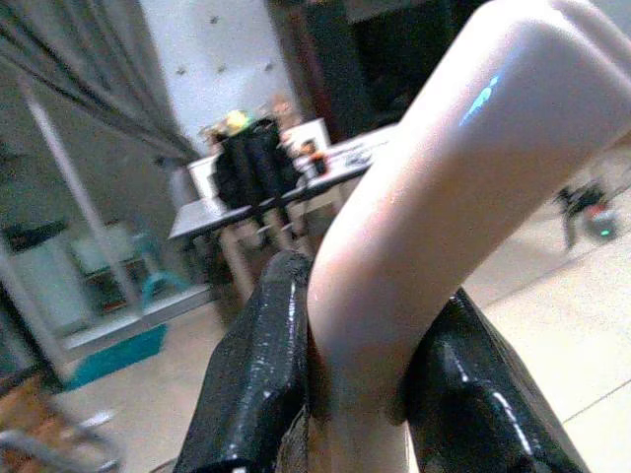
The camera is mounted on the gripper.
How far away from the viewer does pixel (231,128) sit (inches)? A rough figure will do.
Roughly 42 inches from the viewpoint.

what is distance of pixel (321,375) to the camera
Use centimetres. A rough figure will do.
Estimated at 7 centimetres.

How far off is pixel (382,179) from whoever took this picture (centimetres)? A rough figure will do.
It's roughly 6 centimetres from the lens.

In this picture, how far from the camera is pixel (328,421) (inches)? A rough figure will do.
Its depth is about 3 inches.

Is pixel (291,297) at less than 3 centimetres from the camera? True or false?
false

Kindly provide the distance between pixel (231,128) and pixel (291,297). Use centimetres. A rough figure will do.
approx 105 centimetres

